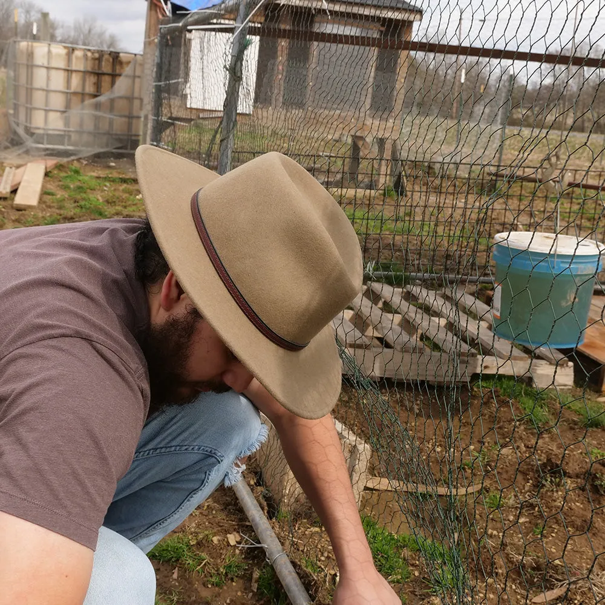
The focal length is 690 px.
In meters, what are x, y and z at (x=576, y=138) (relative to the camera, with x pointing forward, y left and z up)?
(9.05, -3.61, 2.16)

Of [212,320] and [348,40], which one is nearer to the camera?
[212,320]

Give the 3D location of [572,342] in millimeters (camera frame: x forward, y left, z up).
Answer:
(2551, -1004, -150)

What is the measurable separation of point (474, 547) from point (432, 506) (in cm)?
36

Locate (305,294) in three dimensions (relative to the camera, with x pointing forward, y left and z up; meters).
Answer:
(1.26, -0.01, 0.02)

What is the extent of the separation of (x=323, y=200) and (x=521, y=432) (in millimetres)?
2207

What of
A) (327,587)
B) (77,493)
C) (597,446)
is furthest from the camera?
(597,446)

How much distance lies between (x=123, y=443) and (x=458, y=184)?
6.69 m

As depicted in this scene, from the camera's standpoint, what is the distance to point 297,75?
349 cm

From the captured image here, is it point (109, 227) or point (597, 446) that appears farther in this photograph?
point (597, 446)

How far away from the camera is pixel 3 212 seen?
6.90 m

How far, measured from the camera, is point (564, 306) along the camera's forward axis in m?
2.53

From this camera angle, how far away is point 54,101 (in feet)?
36.7

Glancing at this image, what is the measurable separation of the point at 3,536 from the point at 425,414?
254cm

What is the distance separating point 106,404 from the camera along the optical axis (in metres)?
1.10

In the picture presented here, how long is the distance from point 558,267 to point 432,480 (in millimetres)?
936

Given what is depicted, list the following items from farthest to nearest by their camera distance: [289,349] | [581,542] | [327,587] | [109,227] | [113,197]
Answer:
[113,197]
[581,542]
[327,587]
[109,227]
[289,349]

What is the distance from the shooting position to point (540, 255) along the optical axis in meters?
2.46

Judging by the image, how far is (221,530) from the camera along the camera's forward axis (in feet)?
8.06

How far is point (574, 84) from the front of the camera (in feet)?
15.2

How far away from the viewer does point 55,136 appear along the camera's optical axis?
10.9 meters

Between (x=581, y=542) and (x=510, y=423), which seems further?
(x=510, y=423)

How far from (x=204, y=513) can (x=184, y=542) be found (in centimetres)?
21
